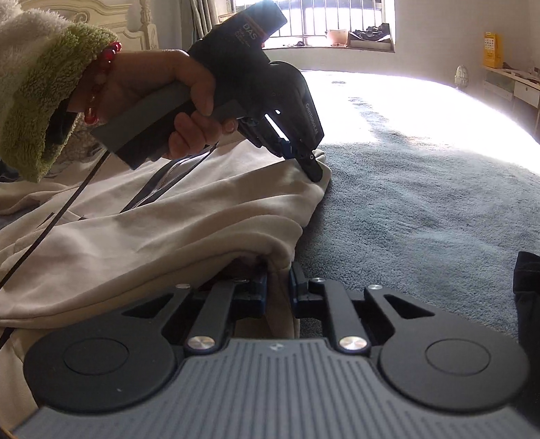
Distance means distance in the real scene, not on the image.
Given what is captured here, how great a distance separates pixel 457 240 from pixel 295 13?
9.311 ft

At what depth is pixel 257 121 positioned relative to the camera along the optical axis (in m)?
0.21

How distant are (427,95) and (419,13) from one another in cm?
125.9

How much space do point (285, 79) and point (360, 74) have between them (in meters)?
1.10

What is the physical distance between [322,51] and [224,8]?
141.6 cm

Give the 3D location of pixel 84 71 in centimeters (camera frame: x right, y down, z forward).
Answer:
(-14.2, -10.9, 13.2)

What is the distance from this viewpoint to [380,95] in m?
0.64

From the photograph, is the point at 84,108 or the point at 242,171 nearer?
the point at 84,108

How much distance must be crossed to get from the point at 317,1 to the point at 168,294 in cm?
291.4

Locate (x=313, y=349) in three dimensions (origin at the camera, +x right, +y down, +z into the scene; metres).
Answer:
(0.010, 0.031, 0.055)

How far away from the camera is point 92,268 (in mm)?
193

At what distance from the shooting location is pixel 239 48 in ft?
0.50

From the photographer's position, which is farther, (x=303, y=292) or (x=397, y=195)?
(x=397, y=195)

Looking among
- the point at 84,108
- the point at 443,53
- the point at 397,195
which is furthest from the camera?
the point at 443,53

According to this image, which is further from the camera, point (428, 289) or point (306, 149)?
point (306, 149)

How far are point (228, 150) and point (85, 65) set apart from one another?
0.24 meters

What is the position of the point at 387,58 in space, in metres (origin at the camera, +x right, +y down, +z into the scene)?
(0.860, -1.170, 1.465)

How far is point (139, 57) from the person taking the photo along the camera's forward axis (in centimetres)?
14.3

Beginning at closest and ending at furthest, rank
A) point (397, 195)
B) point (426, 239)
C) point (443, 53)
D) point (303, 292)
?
point (303, 292)
point (426, 239)
point (397, 195)
point (443, 53)

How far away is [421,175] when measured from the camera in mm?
284

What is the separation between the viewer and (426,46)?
1270 millimetres

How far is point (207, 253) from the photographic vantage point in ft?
0.36

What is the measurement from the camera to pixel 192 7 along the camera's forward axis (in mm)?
1470
